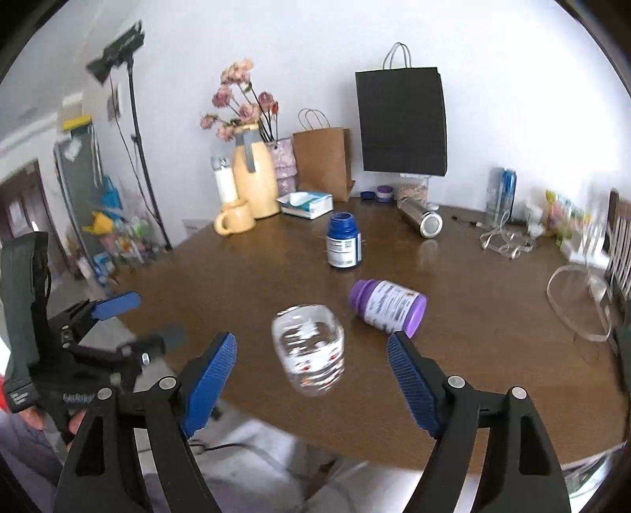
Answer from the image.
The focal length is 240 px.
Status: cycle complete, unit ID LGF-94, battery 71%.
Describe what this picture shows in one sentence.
A gripper with blue pads faces a brown table holding bottles, a clear container, a yellow jug with flowers and paper bags, with another robotic gripper at the left.
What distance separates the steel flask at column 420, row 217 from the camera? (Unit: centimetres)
About 53.0 cm.
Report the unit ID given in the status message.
LGF-94
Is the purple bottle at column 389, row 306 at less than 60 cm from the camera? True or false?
True.
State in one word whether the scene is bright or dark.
Bright
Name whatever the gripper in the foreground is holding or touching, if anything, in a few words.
Nothing, its jaws are empty
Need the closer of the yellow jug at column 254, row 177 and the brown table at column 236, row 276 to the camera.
The brown table.
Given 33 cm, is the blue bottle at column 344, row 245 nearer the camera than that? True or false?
False.
